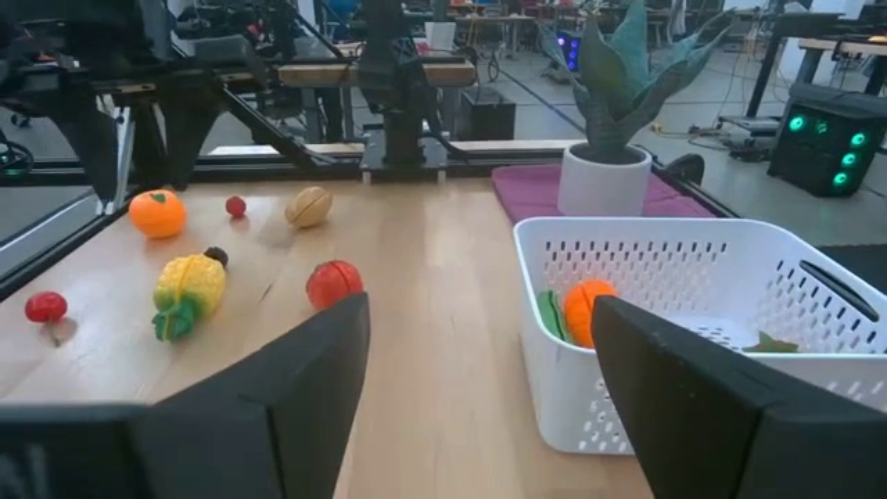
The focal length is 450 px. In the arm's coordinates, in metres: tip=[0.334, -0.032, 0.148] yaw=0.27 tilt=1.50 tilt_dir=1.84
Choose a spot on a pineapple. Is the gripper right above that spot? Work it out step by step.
Pineapple: at (189, 290)
Spot straight below the gripper: below the picture
Offset right in the picture ≈ -0.209 m
Offset up in the picture ≈ 0.212 m
Picture right, in the arm's axes = (cos(yaw), sin(yaw)) = (cos(0.27), sin(0.27)) = (0.964, 0.267)
Picture up, in the arm's axes = (-sin(yaw), cos(yaw)) = (-0.267, 0.964)
Move = offset right × picture right + offset up × picture up = -0.209 × (0.964, 0.267) + 0.212 × (-0.267, 0.964) = (-0.258, 0.149) m
New position = tip + move = (0.334, -0.032) + (-0.258, 0.149) = (0.076, 0.117) m
Distance to move = √((-0.258)² + 0.149²) = 0.298 m
Lined up (within 0.02 m)? 0.298 ≥ 0.02, so no
